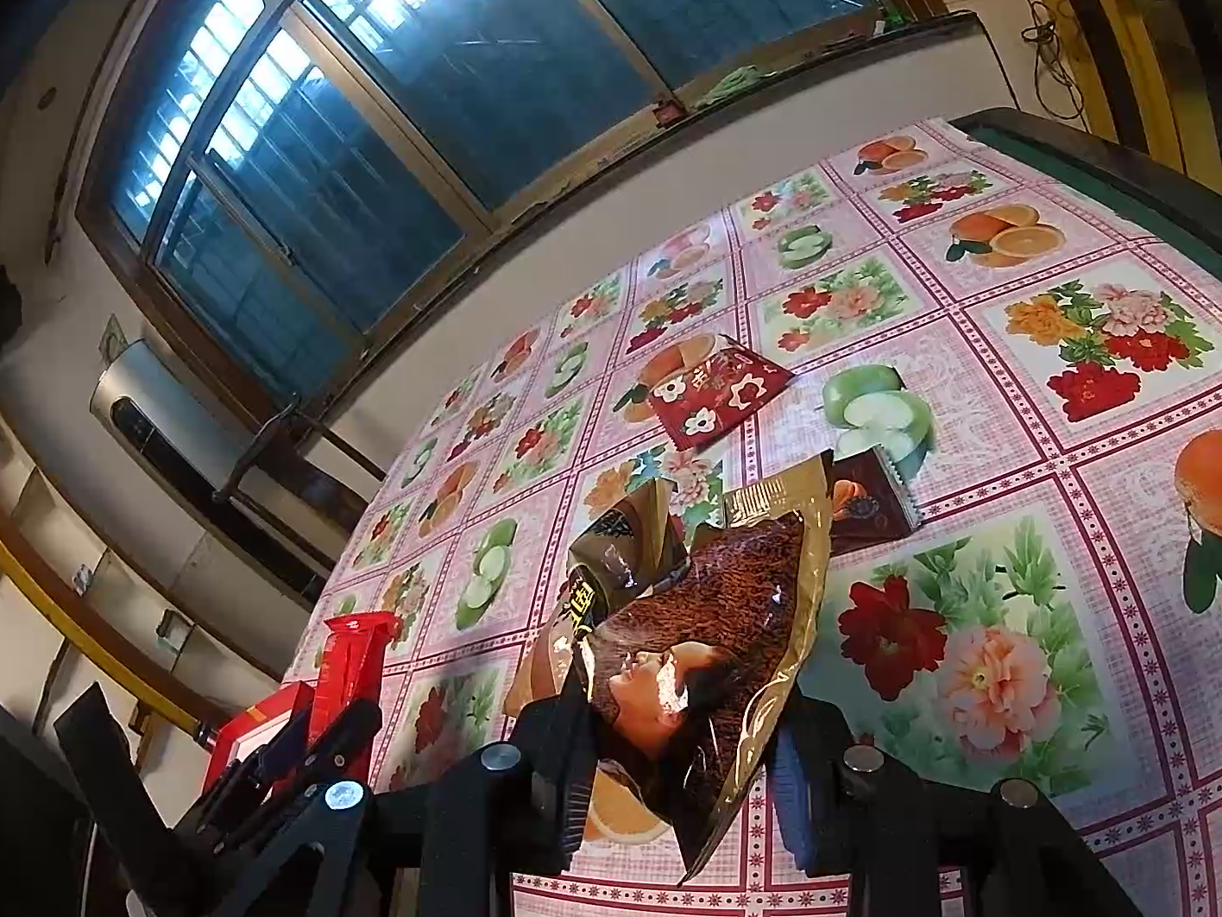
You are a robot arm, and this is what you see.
Q1. If the robot picked up the dark brown packet at pixel x=627, y=550, which horizontal direction would it need to carry it to reach the dark maroon packet at pixel x=872, y=508?
A1. right

Q2. To reach the dark brown packet at pixel x=627, y=550, which vertical direction in the picture must the flowered packet at pixel x=708, y=398 travel?
A2. down

Q3. To get to the dark maroon packet at pixel x=872, y=508, which way along the depth axis does the flowered packet at pixel x=708, y=398 move, closer to the camera or farther from it?
A3. closer

Q4. Can you tell whether the dark brown packet at pixel x=627, y=550 is farther from the camera or closer to it than the dark maroon packet at pixel x=872, y=508?
A4. closer

